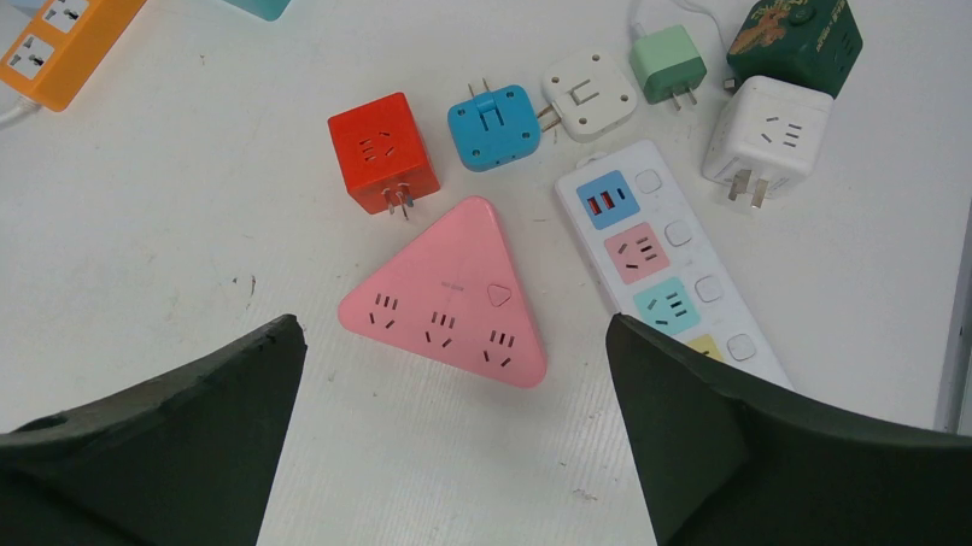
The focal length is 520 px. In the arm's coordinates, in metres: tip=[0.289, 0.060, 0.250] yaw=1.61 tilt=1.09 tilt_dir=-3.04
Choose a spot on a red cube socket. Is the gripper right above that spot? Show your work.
Red cube socket: pixel (373, 130)
Spot straight below the gripper: (496, 351)
Error right in the picture ~ -0.080 m
Error up in the picture ~ 0.149 m
Picture right, in the arm's axes = (cos(yaw), sin(yaw)) = (cos(1.61), sin(1.61)) = (-0.039, 0.999)
Picture up, in the arm's axes = (-sin(yaw), cos(yaw)) = (-0.999, -0.039)
Move = error right * picture right + error up * picture up = -0.080 * (-0.039, 0.999) + 0.149 * (-0.999, -0.039) = (-0.146, -0.086) m
Target = tip + move = (0.289, 0.060) + (-0.146, -0.086) = (0.143, -0.026) m
Length of the move = sqrt((-0.146)**2 + (-0.086)**2) = 0.169 m
Lined up (within 0.02 m)? 0.169 >= 0.02, so no
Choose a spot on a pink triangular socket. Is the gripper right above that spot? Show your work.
Pink triangular socket: pixel (440, 305)
Spot straight below the gripper: (496, 351)
Error right in the picture ~ -0.037 m
Error up in the picture ~ 0.030 m
Picture right, in the arm's axes = (cos(yaw), sin(yaw)) = (cos(1.61), sin(1.61)) = (-0.039, 0.999)
Picture up, in the arm's axes = (-sin(yaw), cos(yaw)) = (-0.999, -0.039)
Move = error right * picture right + error up * picture up = -0.037 * (-0.039, 0.999) + 0.030 * (-0.999, -0.039) = (-0.029, -0.038) m
Target = tip + move = (0.289, 0.060) + (-0.029, -0.038) = (0.260, 0.022) m
Length of the move = sqrt((-0.029)**2 + (-0.038)**2) = 0.048 m
Lined up (within 0.02 m)? 0.048 >= 0.02, so no
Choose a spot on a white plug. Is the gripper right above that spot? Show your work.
White plug: pixel (771, 127)
Spot straight below the gripper: (496, 351)
Error right in the picture ~ 0.181 m
Error up in the picture ~ 0.139 m
Picture right, in the arm's axes = (cos(yaw), sin(yaw)) = (cos(1.61), sin(1.61)) = (-0.039, 0.999)
Picture up, in the arm's axes = (-sin(yaw), cos(yaw)) = (-0.999, -0.039)
Move = error right * picture right + error up * picture up = 0.181 * (-0.039, 0.999) + 0.139 * (-0.999, -0.039) = (-0.146, 0.175) m
Target = tip + move = (0.289, 0.060) + (-0.146, 0.175) = (0.143, 0.235) m
Length of the move = sqrt((-0.146)**2 + 0.175**2) = 0.228 m
Lined up (within 0.02 m)? 0.228 >= 0.02, so no
